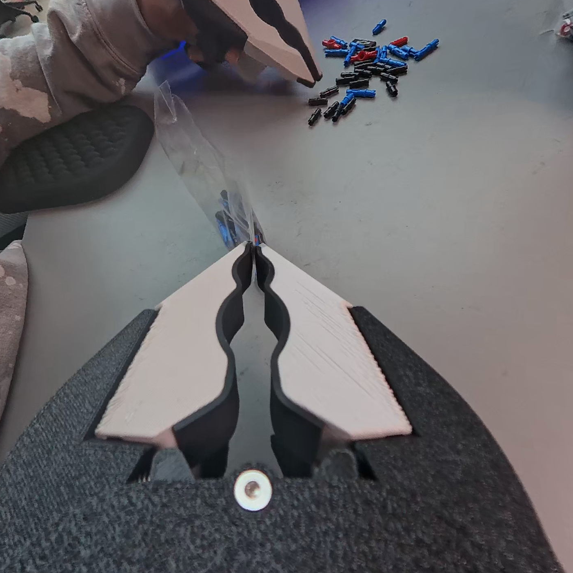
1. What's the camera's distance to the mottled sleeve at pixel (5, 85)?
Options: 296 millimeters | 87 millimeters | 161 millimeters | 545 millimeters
296 millimeters
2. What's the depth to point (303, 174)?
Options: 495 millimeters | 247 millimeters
247 millimeters
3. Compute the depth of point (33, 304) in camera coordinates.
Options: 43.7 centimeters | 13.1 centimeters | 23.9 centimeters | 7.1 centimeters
23.9 centimeters
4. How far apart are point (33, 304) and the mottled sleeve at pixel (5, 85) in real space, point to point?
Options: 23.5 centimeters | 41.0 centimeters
23.5 centimeters
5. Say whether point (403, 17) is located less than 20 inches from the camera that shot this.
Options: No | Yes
Yes
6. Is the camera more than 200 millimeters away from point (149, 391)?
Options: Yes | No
No
